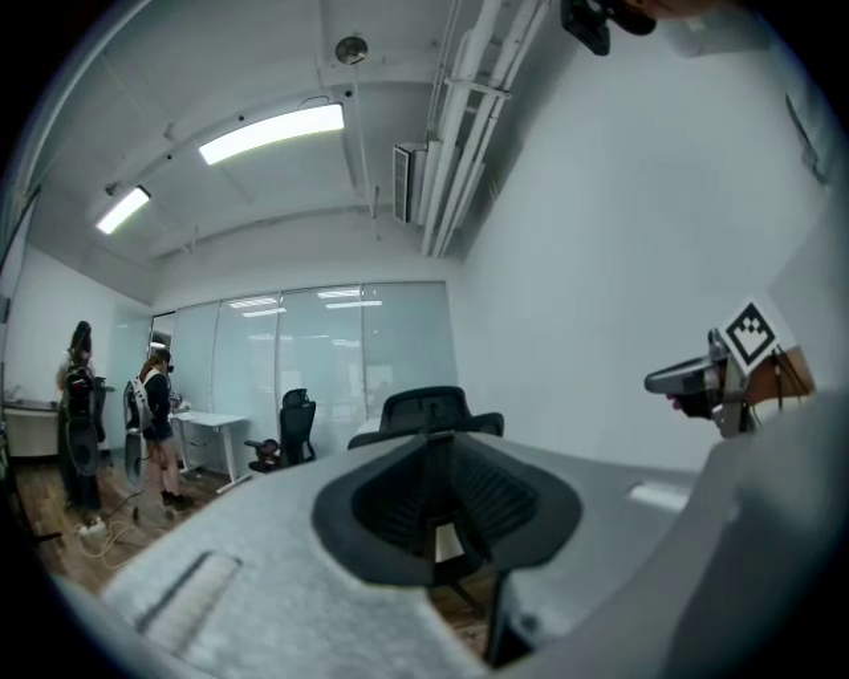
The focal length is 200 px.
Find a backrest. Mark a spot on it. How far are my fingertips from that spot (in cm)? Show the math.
Where the fingertips would meet: pixel (445, 430), depth ≈ 11.0 cm
Backrest: pixel (414, 409), depth ≈ 62.0 cm
Ahead = object depth − fingertip depth = 62.0 − 11.0 = 51.0 cm
Right of the fingertips ≈ -6.5 cm
Down from the fingertips ≈ 17.5 cm
Total distance = √(ahead² + right² + down²) = √(51.0² + (-6.5)² + 17.5²) = 54.3 cm
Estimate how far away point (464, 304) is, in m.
2.423
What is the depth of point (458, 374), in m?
2.235
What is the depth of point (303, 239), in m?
2.290
